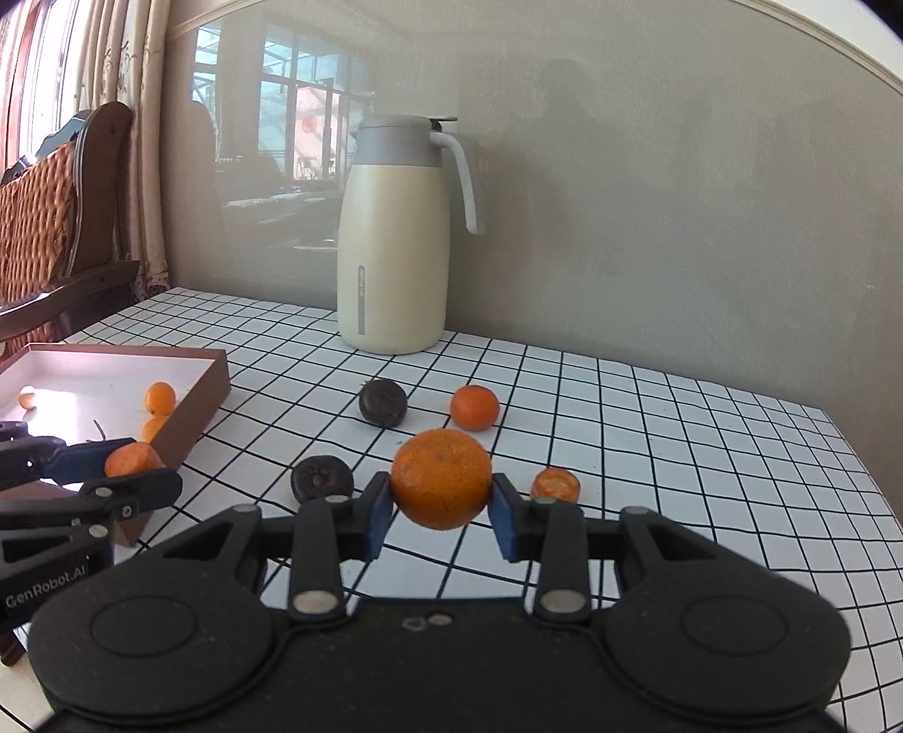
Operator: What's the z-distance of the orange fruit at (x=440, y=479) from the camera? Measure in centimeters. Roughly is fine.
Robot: 13 centimeters
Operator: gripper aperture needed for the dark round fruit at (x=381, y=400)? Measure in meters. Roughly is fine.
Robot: 0.04 meters
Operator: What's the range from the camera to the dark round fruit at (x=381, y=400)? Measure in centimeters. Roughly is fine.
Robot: 35 centimeters
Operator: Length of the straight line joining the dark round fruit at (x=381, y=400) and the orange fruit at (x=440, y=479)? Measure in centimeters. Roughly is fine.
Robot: 23 centimeters
